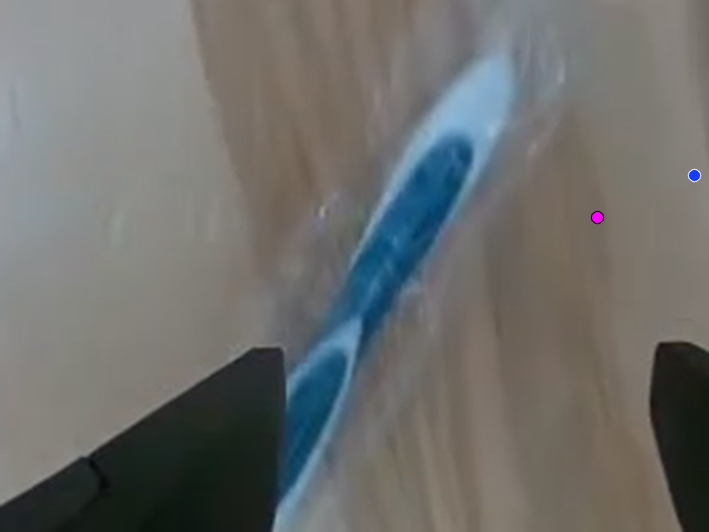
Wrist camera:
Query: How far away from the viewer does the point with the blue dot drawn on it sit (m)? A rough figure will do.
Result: Approx. 0.18 m
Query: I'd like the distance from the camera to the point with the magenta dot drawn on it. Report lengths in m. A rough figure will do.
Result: Approx. 0.17 m
